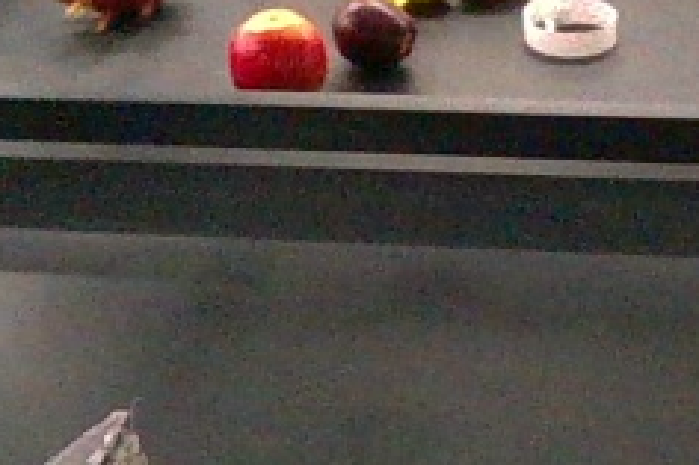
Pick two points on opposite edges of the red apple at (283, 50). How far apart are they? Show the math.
Physical size: about 8.8 cm
Opposite edges: (229, 50), (324, 50)
Size in pixels = 324 - 229 = 95 px
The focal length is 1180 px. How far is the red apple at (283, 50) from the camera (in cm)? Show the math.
Distance = focal length * physical size / size in pixels = 1180 * 8.8 / 95 = 109.3 cm
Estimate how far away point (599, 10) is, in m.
1.239
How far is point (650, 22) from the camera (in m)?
1.268
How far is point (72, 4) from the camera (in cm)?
125.6
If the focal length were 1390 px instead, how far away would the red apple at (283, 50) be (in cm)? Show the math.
Distance = focal length * physical size / size in pixels = 1390 * 8.8 / 95 = 128.8 cm
